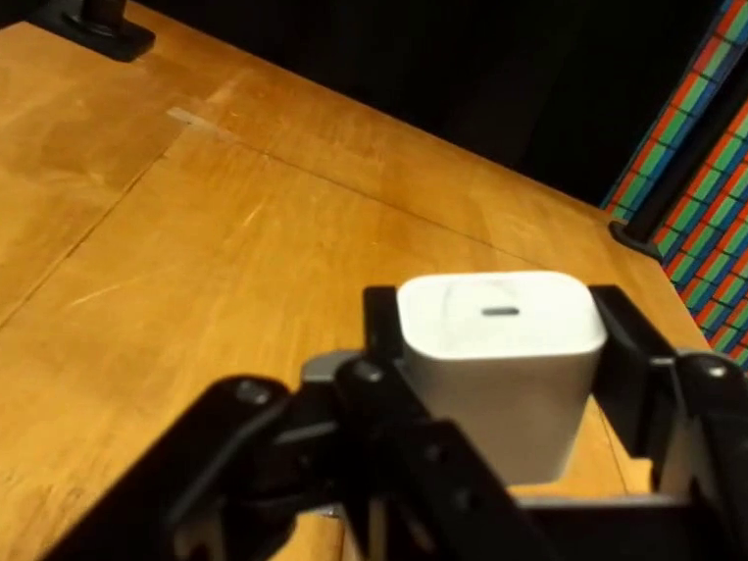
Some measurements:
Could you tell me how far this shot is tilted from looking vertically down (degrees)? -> 62°
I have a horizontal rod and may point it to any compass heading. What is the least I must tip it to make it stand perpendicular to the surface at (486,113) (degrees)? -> 1°
